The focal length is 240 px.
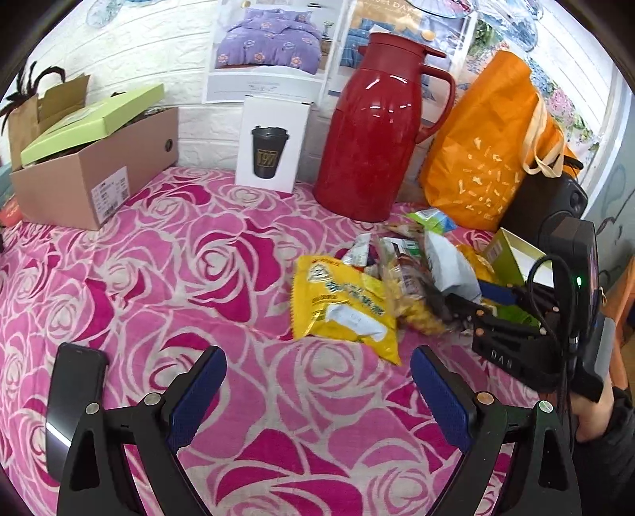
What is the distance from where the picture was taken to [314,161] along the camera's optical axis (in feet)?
1.363

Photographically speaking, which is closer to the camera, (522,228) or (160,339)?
(160,339)

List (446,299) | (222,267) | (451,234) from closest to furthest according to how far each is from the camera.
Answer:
(446,299) < (222,267) < (451,234)

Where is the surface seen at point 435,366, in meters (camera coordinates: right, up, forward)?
(0.048, -0.036, 0.089)

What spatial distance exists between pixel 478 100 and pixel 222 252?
1.271 ft

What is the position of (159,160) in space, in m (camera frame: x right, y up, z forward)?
(-0.287, 0.213, 0.333)

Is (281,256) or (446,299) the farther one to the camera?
(281,256)

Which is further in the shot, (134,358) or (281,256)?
(281,256)

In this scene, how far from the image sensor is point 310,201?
36.3 cm

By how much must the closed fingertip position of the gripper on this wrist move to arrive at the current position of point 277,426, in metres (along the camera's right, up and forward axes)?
(-0.030, -0.074, 0.024)

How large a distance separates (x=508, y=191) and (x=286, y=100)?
438 mm

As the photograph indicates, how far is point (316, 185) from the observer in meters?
0.376

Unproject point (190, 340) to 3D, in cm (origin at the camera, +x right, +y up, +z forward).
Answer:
(-10.8, -5.2, 18.3)

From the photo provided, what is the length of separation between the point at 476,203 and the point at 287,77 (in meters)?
0.395

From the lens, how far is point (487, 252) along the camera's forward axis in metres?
0.342

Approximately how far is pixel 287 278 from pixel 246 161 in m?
0.211

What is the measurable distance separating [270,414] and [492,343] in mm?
171

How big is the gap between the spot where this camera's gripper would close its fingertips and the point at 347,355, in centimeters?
8.1

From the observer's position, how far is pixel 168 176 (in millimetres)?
338

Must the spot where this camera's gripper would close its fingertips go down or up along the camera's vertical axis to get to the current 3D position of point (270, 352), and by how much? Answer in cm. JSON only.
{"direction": "down", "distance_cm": 2.6}

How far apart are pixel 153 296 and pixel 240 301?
8.9 cm

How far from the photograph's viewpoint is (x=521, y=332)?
0.136 meters

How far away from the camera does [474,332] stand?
0.162 metres

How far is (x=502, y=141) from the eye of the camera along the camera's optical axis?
279 millimetres

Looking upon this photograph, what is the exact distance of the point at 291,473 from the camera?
0.131 meters

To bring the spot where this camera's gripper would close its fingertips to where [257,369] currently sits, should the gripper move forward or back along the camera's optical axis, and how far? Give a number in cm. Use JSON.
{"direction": "forward", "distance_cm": 5.1}

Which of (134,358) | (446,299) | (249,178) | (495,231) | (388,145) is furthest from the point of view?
(495,231)
